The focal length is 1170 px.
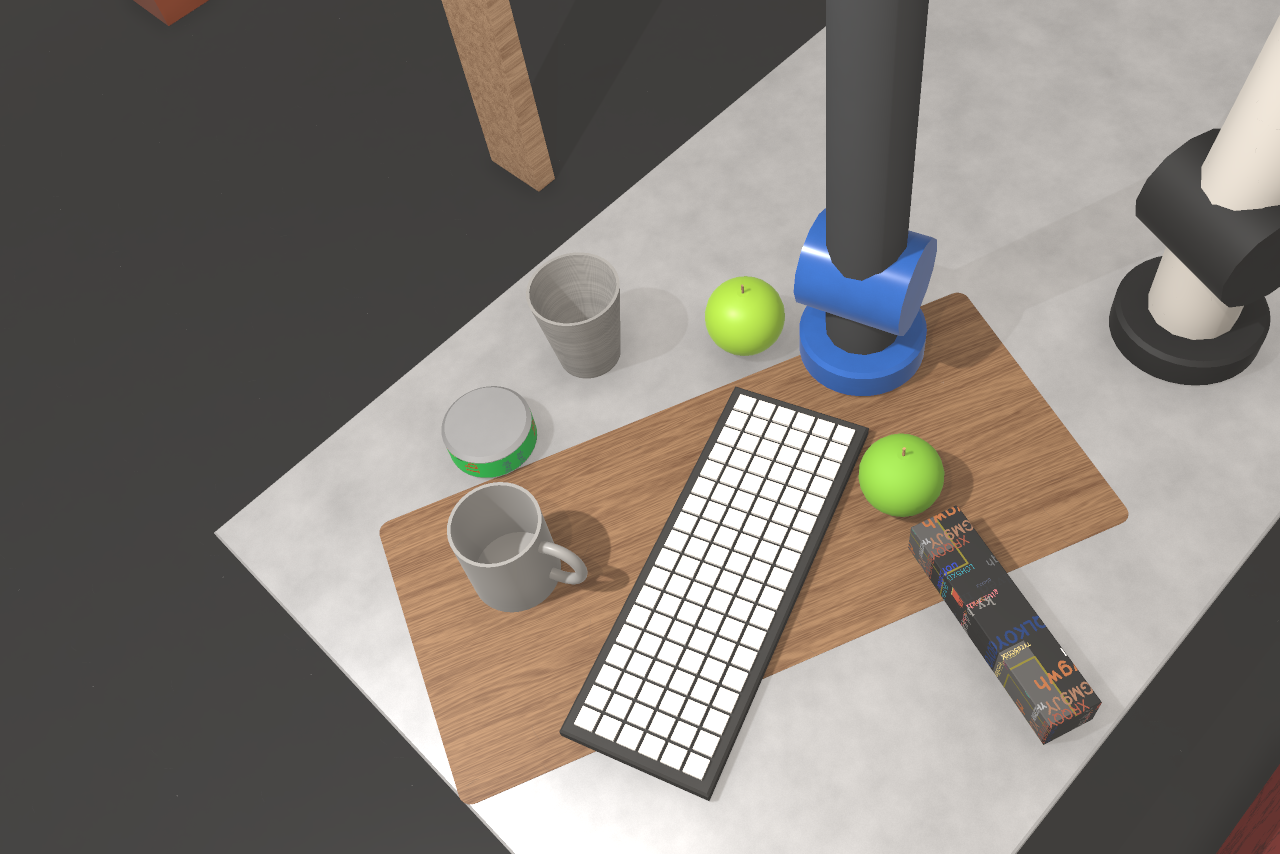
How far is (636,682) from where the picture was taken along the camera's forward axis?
0.94 m

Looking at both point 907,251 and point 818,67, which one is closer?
point 907,251

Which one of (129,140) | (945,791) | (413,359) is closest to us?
(945,791)

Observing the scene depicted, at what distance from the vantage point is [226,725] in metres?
1.81

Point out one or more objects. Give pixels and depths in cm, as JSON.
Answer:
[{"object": "can", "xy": [489, 432], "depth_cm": 107.0}, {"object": "cup", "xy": [574, 301], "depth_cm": 113.2}]

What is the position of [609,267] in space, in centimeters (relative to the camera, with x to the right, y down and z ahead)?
(-2.8, -14.7, 107.7)

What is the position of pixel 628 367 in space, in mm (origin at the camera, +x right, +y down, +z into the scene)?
(-11, -58, 1135)

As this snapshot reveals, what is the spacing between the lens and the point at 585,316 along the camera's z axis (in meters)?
1.15

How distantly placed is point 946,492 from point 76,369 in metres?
1.84

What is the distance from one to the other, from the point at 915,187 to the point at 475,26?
3.715 feet

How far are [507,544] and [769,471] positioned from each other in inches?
9.50

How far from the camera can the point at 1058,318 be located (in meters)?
1.10

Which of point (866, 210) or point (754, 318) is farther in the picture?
point (754, 318)

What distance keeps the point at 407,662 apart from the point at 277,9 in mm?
2282

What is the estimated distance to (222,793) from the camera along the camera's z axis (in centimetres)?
175.5

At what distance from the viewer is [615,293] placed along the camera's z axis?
3.471ft

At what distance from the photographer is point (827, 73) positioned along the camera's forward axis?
832mm

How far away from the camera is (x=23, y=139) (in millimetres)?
2663
